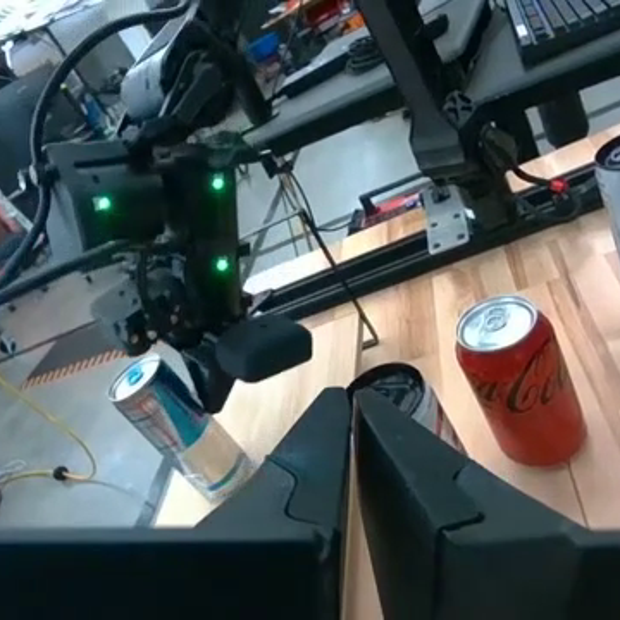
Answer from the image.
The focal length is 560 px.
Prompt: Which side edge of the image is the red Coca-Cola can at (507, 345) close to, left or right?
Response: Right

Prompt: If the image is given a quarter turn counterclockwise, would the red Coca-Cola can at (507, 345) end up below or above the blue-silver can at (154, 402)?
Response: Above

Prompt: Does dragging the blue-silver can at (154, 402) leftward take it away from the middle of the image?
Response: Yes

